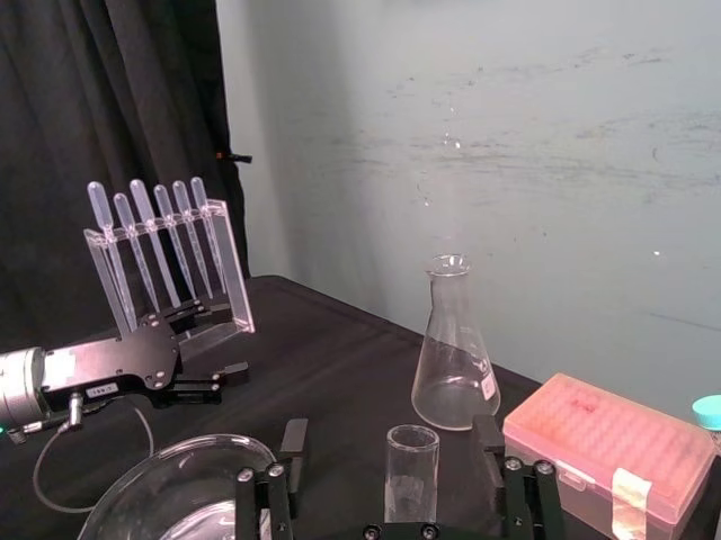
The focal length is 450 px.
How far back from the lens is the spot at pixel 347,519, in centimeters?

33.7 centimeters

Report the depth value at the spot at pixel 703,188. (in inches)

20.4 inches

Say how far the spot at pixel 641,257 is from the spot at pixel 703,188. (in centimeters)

11.2 centimeters

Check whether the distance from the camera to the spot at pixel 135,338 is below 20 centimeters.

No

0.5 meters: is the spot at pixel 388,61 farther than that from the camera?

Yes

